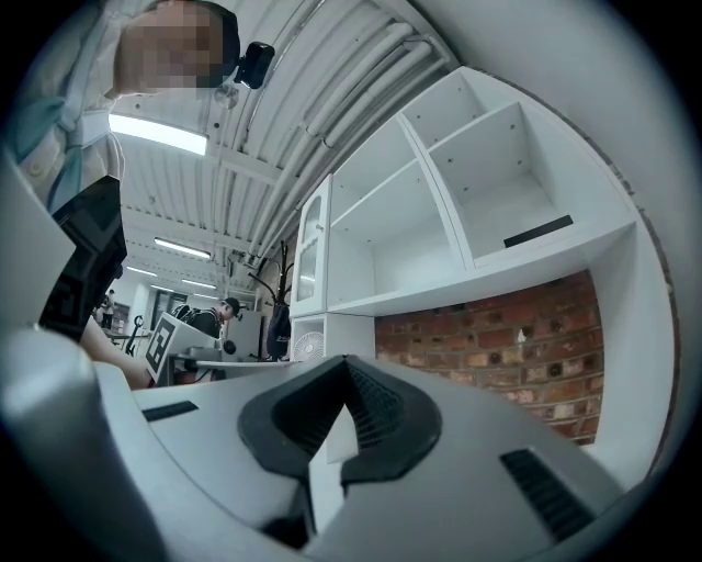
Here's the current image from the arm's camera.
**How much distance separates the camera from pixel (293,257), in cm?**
191.2 cm

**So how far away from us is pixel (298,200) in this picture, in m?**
1.684 m

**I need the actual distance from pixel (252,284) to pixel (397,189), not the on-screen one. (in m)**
4.468 m

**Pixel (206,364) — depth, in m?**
0.098 m

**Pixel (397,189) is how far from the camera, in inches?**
17.3 in

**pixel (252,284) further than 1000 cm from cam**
no

